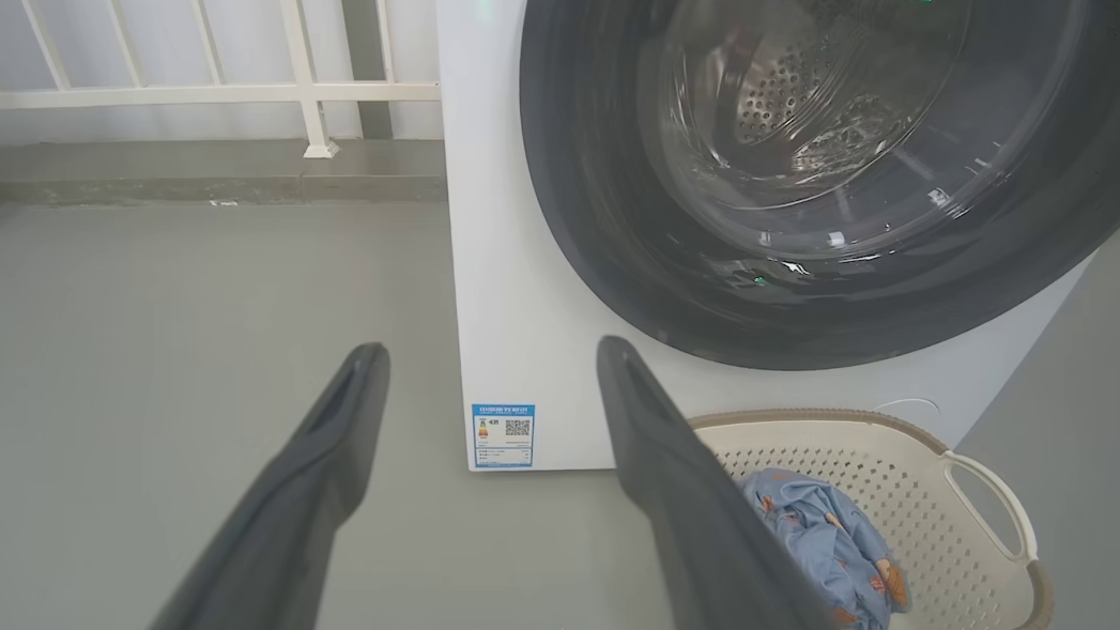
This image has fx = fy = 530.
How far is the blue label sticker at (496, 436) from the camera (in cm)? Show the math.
Physical size ≈ 6.3 cm
Edges: (472, 436), (534, 436)
Size in pixels = 534 - 472 = 62 px
Depth = focal length * physical size / size in pixels = 530 * 6.3 / 62 = 53.9 cm
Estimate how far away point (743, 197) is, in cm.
44.6
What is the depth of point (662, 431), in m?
0.081
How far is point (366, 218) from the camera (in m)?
1.079
